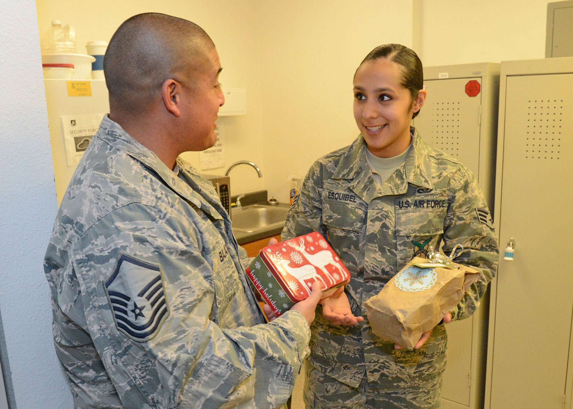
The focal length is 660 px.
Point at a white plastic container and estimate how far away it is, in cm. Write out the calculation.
Location: (73, 59)
Opposite edges: (41, 54), (91, 68)
Span in the image = √((91 − 41)² + (68 − 54)²) = 52 px
Physical span ≈ 14.2 cm
Distance = focal length × physical span ÷ span in the image = 660 × 14.2 ÷ 52 = 180.2 cm
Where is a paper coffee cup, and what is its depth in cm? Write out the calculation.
Location: (98, 56)
Opposite edges: (96, 41), (98, 79)
Span in the image = √((98 − 96)² + (79 − 41)²) = 38 px
Physical span ≈ 11.3 cm
Distance = focal length × physical span ÷ span in the image = 660 × 11.3 ÷ 38 = 196.3 cm
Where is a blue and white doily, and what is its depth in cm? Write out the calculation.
Location: (415, 279)
Opposite edges: (394, 280), (435, 276)
Span in the image = √((435 − 394)² + (280 − 276)²) = 41 px
Physical span ≈ 8.7 cm
Distance = focal length × physical span ÷ span in the image = 660 × 8.7 ÷ 41 = 140.0 cm
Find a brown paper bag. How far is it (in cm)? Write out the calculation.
Location: (417, 300)
Opposite edges: (372, 329), (470, 267)
Span in the image = √((470 − 372)² + (329 − 267)²) = 116 px
Physical span ≈ 24.0 cm
Distance = focal length × physical span ÷ span in the image = 660 × 24.0 ÷ 116 = 136.6 cm
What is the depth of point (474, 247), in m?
1.559
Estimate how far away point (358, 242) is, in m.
1.577
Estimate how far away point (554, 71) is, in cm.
195.1
